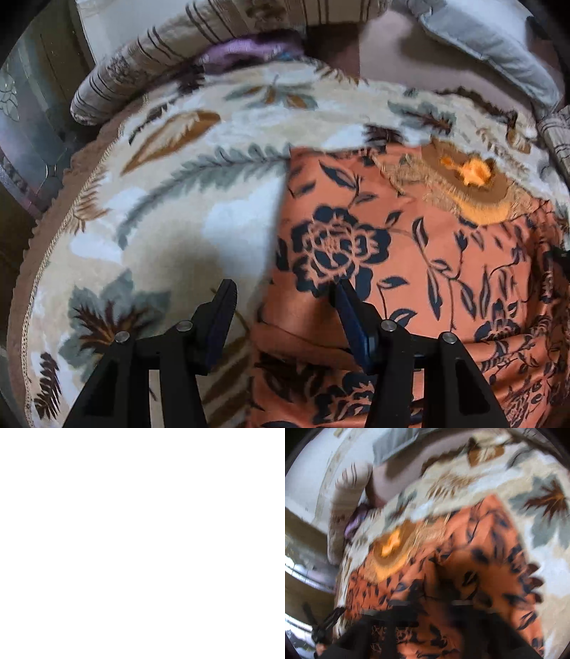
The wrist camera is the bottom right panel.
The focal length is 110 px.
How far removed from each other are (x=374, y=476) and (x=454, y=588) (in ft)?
1.74

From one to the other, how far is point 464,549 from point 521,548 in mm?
63

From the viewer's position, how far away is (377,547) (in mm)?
276

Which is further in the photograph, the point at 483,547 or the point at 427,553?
the point at 427,553

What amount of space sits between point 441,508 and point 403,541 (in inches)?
3.76

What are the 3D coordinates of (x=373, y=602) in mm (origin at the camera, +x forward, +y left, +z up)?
(179, 109, -97)

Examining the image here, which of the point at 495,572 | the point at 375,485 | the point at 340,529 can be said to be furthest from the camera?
the point at 340,529

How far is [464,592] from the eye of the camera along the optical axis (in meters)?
0.10

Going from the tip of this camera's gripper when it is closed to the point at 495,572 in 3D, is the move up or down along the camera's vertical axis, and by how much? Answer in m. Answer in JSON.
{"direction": "up", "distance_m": 0.019}

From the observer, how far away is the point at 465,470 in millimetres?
212

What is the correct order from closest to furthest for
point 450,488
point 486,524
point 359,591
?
point 486,524, point 450,488, point 359,591

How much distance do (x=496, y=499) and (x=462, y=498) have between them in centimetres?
7.5

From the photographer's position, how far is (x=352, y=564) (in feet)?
1.37

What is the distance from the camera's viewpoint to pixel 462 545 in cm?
12.3

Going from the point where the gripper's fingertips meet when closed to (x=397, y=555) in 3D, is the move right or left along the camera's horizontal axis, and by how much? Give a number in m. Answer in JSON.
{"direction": "left", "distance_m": 0.063}

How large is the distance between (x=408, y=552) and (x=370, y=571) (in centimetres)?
15.8

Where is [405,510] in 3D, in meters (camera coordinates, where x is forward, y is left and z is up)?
(0.285, 0.067, 0.118)

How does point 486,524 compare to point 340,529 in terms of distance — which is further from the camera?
point 340,529

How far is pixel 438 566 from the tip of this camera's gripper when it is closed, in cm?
2.3

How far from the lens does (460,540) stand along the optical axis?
129 millimetres

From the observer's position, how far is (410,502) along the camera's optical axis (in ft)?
0.95

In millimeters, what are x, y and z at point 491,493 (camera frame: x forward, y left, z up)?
(134, -97, 94)

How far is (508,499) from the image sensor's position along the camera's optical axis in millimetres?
114

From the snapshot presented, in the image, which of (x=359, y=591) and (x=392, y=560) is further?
(x=359, y=591)

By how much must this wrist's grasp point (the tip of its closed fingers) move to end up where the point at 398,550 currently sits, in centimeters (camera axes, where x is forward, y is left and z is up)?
(7.6, 6.0, 4.1)

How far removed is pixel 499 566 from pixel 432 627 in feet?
0.30

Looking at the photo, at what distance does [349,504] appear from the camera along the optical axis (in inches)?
13.75
